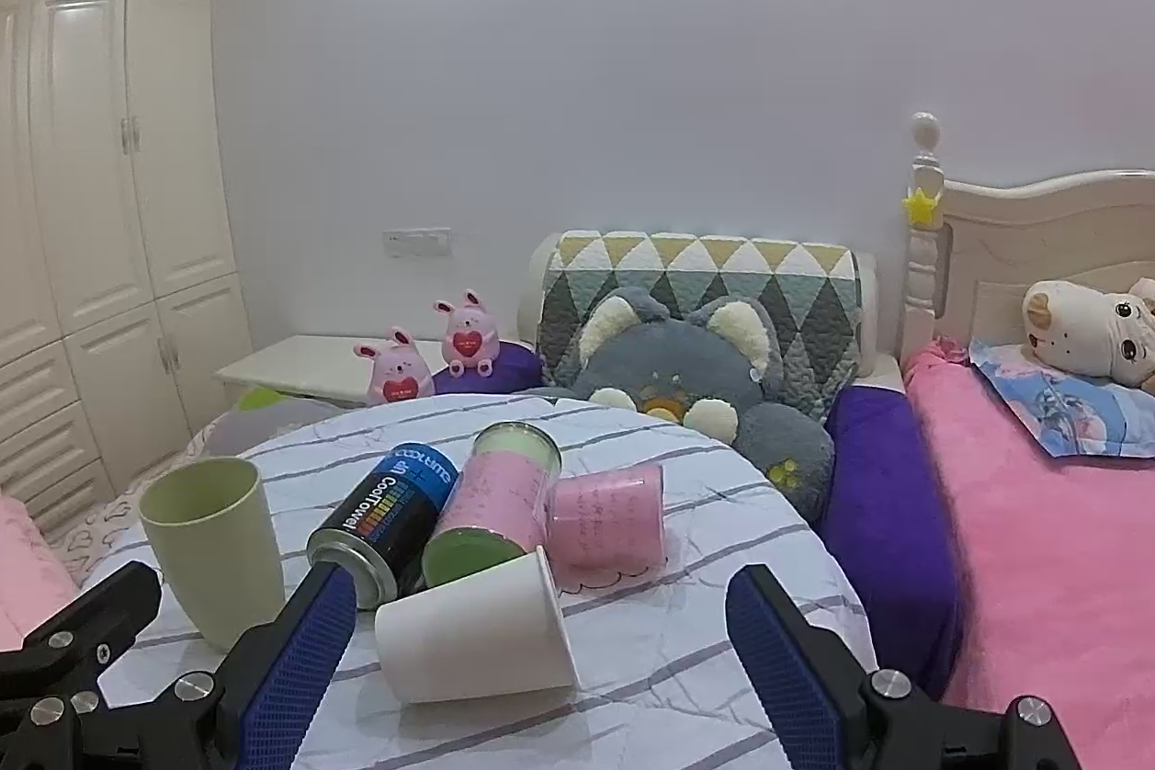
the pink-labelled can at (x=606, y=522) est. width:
6.8 centimeters
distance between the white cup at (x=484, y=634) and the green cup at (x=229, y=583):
14.7 centimeters
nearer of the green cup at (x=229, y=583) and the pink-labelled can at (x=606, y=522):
the green cup
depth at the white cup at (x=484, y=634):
23.6 centimeters
